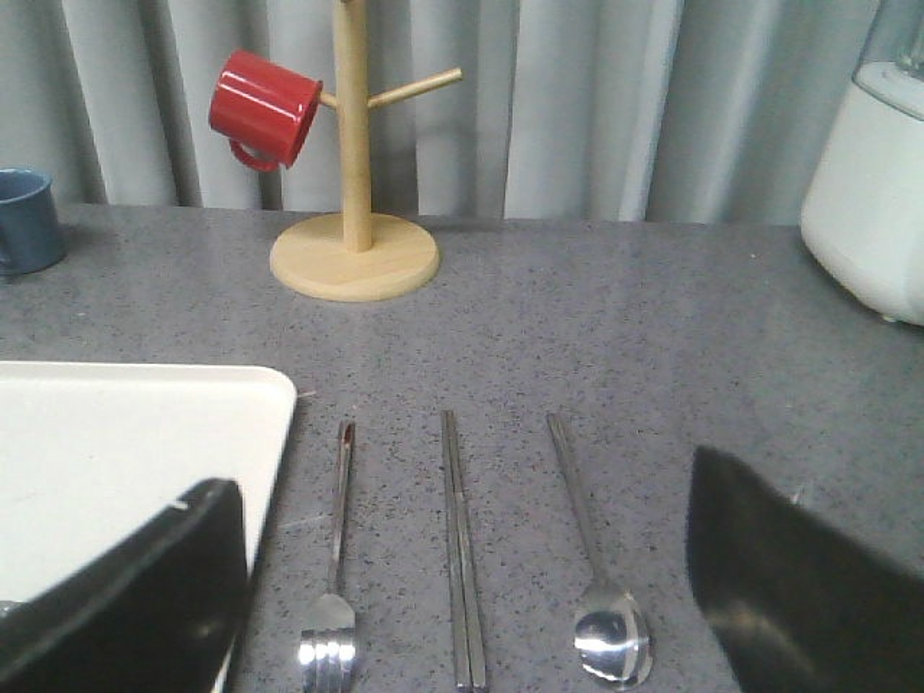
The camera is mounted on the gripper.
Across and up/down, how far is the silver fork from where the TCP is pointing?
left by 6.4 cm and down by 18.0 cm

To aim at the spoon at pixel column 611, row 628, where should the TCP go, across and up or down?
right by 7.0 cm and down by 18.4 cm

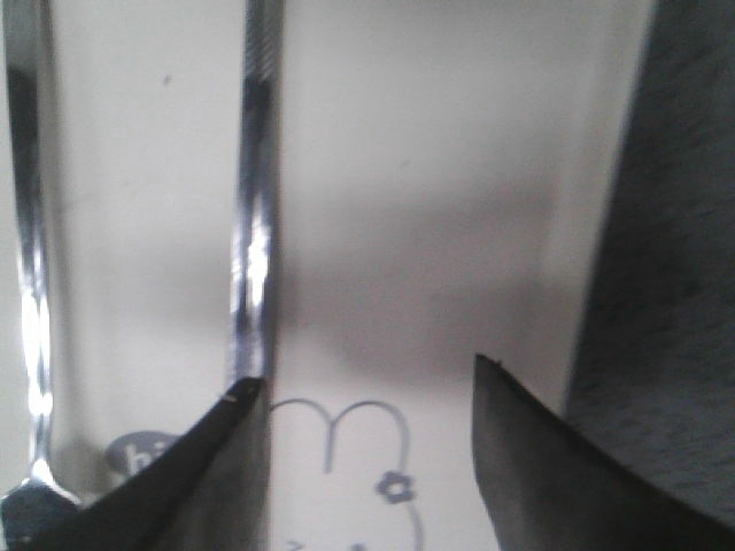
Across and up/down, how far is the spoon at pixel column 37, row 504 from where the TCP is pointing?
left by 9.2 cm and down by 4.5 cm

